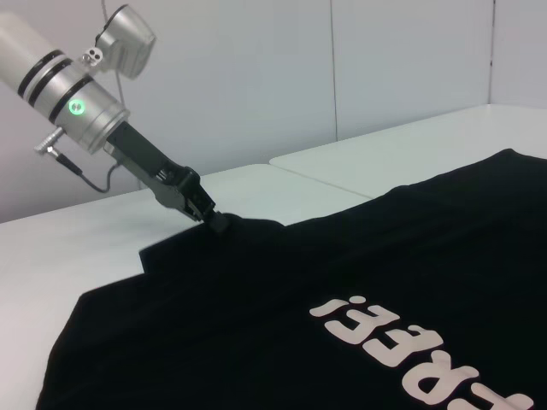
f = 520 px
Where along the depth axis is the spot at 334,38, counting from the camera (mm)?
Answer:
966
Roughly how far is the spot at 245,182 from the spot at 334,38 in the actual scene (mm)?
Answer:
357
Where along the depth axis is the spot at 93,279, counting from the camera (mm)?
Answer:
530
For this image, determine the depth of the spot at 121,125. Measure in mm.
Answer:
520
